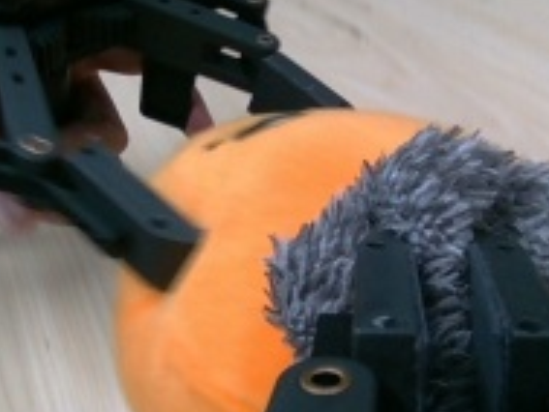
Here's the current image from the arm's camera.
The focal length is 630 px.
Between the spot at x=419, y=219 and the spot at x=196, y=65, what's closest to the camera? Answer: The spot at x=419, y=219
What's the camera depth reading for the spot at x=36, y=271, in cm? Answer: 31.7 cm
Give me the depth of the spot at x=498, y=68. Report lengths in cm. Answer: 33.5 cm
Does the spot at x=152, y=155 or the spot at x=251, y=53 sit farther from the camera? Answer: The spot at x=152, y=155
